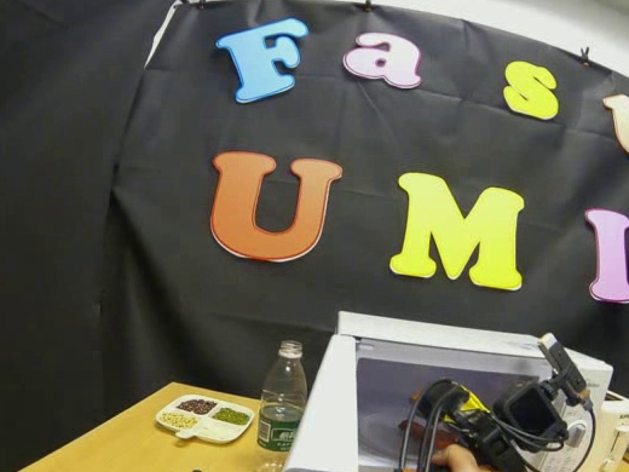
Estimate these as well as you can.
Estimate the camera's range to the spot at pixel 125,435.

Around 46.3 centimeters.

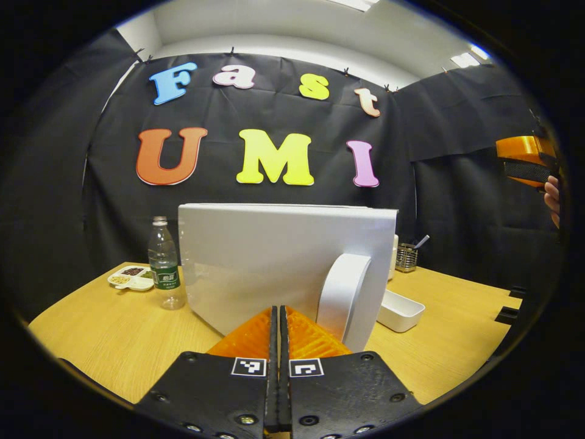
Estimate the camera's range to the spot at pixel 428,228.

Around 93.7 centimeters.

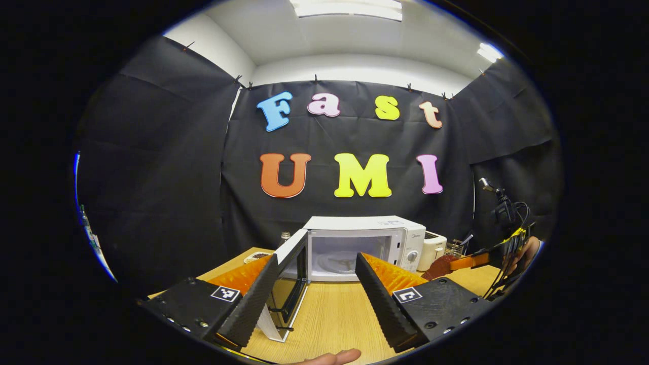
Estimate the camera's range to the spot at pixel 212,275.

Around 39.1 centimeters.

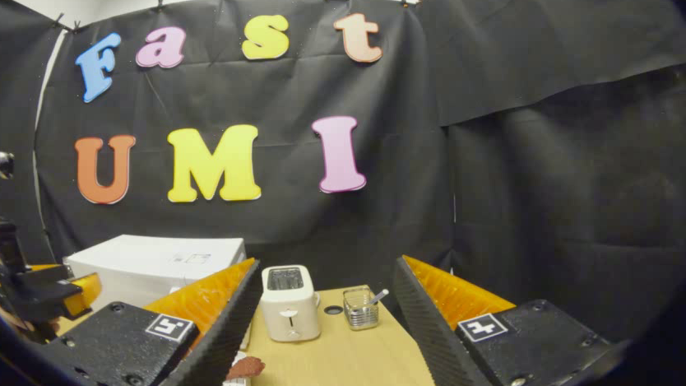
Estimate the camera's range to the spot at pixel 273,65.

Around 88.0 centimeters.

